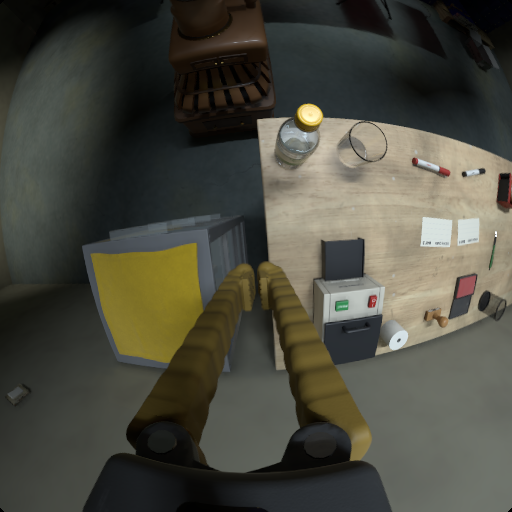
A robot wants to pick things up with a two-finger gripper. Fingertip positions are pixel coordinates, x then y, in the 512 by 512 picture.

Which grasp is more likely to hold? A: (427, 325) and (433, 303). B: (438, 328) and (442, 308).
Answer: B

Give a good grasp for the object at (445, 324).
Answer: [[436, 330], [441, 307]]

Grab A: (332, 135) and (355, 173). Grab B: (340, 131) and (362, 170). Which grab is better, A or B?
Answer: B

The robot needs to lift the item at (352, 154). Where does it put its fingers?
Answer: [[338, 133], [363, 170]]

